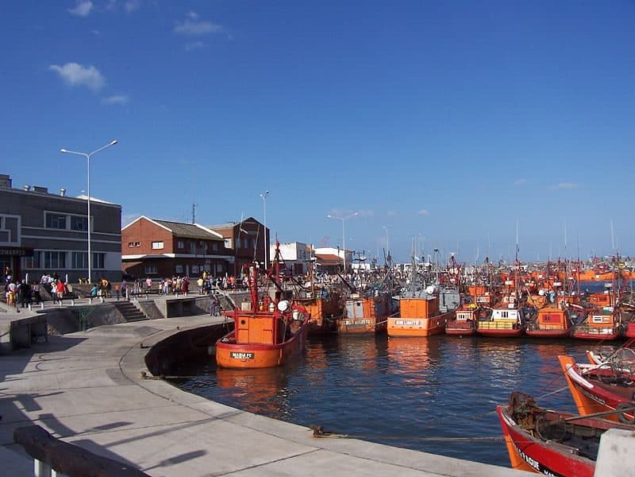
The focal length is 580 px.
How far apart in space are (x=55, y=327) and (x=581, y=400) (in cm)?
2435

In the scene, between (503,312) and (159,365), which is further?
(503,312)

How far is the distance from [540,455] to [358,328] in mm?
32567

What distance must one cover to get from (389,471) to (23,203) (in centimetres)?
4330

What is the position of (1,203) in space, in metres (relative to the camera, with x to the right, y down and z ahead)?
(-23.15, -2.53, 42.41)

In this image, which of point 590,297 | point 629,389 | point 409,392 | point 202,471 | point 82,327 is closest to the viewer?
point 202,471

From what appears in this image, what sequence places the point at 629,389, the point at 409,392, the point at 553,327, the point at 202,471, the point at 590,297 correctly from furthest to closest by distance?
the point at 590,297
the point at 553,327
the point at 409,392
the point at 629,389
the point at 202,471

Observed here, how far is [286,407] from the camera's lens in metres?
19.9

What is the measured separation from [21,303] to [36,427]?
31166 millimetres

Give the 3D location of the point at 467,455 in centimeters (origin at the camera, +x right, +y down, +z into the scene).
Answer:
(370, 532, 1423)

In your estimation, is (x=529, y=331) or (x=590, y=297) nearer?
(x=529, y=331)

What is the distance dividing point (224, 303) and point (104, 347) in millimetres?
24661

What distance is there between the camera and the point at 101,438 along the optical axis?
10086mm

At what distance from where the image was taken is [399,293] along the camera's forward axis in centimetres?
6494

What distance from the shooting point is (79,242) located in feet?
160

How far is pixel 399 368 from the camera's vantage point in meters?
28.6

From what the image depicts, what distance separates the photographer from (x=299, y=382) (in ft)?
80.6

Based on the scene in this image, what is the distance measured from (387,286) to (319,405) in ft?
140

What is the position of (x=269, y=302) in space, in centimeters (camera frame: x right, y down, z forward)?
(-250, 332, 3005)

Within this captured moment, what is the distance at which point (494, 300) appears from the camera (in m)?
55.2

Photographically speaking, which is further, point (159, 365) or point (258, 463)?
point (159, 365)

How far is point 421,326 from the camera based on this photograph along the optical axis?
4103 cm

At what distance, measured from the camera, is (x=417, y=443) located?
14.9 m
